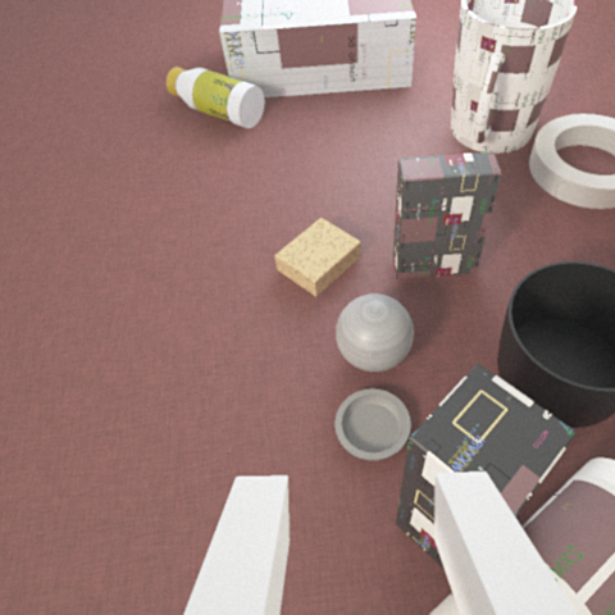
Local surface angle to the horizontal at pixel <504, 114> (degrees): 86
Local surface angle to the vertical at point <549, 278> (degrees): 2
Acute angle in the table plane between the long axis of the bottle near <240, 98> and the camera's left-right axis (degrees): 33
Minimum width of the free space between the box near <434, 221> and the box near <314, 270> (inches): 1
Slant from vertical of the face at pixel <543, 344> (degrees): 90
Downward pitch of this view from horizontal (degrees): 53
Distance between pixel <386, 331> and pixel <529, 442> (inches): 6
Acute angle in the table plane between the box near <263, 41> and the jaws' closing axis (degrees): 3
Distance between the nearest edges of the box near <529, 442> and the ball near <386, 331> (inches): 3
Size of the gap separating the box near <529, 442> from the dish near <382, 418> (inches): 1
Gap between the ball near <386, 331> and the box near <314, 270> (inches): 2
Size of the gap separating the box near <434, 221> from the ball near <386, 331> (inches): 2
